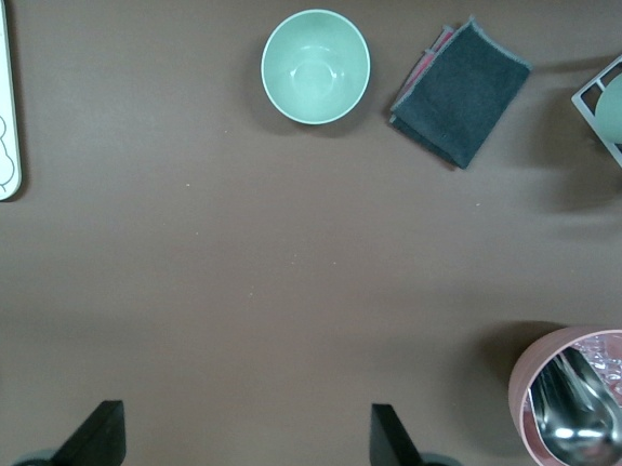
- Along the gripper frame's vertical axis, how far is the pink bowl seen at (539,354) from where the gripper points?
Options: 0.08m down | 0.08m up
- 0.08m down
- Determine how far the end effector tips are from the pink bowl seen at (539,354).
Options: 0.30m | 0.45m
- 0.45m
